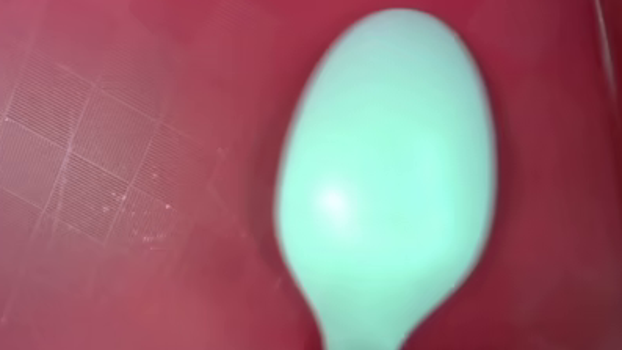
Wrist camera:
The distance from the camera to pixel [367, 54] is 3.2 inches.
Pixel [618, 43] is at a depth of 3.1 inches.
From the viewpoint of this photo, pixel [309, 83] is 3.4 inches away.
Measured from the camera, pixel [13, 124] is 3.8 inches away.
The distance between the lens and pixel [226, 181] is 3.7 inches.
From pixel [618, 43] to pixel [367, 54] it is 1.6 inches.
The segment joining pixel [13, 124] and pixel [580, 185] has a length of 4.0 inches.
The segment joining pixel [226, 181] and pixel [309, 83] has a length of 0.9 inches.
